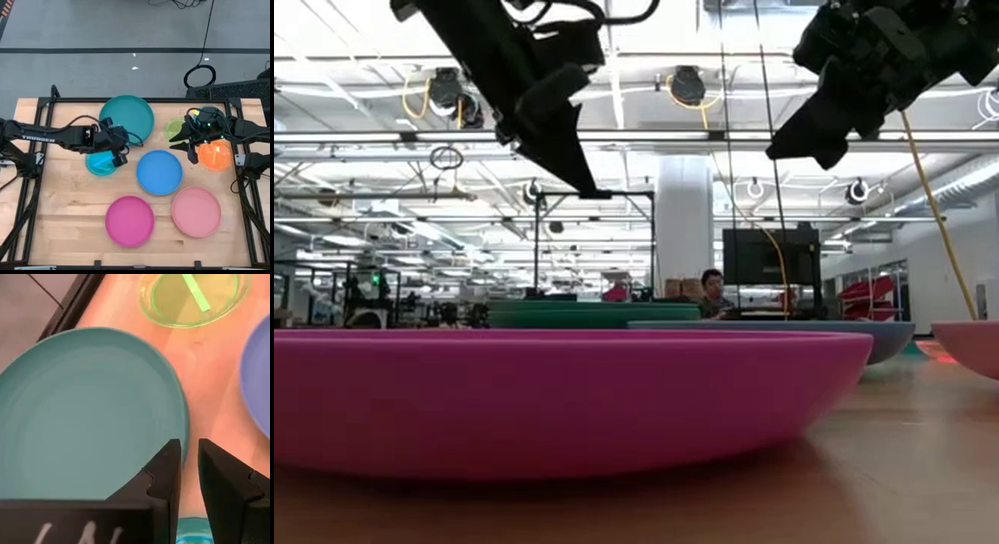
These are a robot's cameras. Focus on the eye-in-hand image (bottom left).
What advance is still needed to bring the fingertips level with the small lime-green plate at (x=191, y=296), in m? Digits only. 0.285
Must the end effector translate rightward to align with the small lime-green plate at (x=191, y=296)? yep
